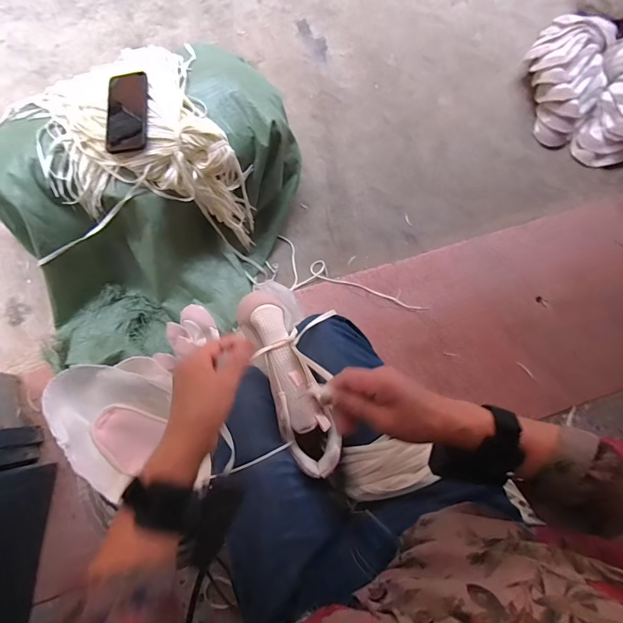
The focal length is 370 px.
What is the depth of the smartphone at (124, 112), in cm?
71.7
